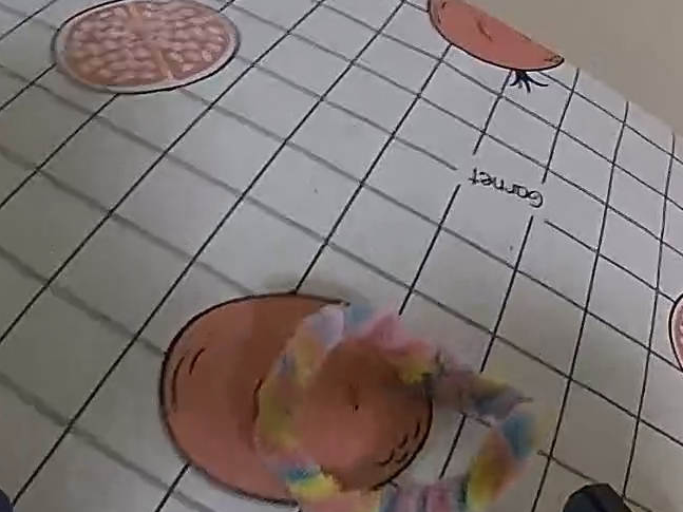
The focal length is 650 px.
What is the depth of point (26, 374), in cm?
15.5
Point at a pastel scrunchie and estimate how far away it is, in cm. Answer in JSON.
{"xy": [453, 385], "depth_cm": 16.5}
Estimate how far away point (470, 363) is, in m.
0.183
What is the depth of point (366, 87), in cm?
23.7
